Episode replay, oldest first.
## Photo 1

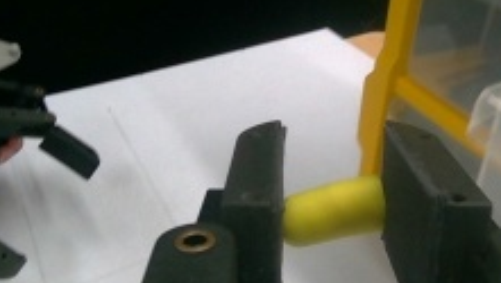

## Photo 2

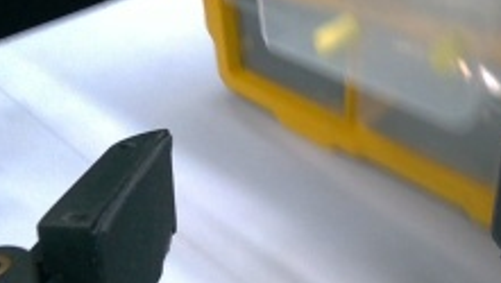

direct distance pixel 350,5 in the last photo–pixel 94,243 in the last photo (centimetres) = 16.8
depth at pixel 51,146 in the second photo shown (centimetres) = 40.4
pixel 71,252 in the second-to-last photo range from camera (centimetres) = 35.2
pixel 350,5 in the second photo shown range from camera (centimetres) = 20.7
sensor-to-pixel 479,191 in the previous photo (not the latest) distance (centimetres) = 7.5
